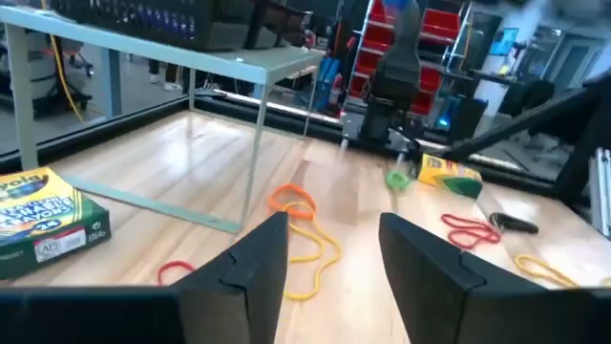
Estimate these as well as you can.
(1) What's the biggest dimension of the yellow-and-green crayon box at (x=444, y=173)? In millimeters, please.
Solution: Around 97 mm long.
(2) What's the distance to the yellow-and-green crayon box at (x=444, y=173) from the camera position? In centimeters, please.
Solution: Somewhere near 49.6 cm.
